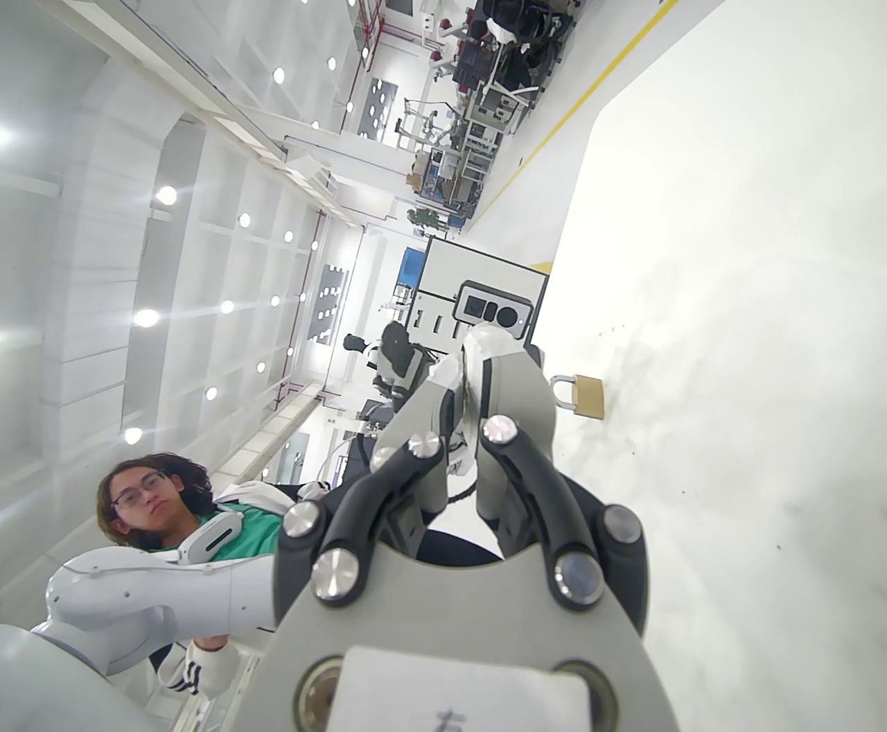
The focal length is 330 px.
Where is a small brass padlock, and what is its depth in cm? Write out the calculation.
Pixel: (586, 403)
Edge pixels: (576, 375), (576, 414)
Apparent span = 414 - 375 = 39 px
Physical span: about 4.2 cm
Distance = focal length * physical span / apparent span = 330 * 4.2 / 39 = 35.5 cm
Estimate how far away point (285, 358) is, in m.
6.580
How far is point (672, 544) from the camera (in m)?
0.227
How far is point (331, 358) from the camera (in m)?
6.342
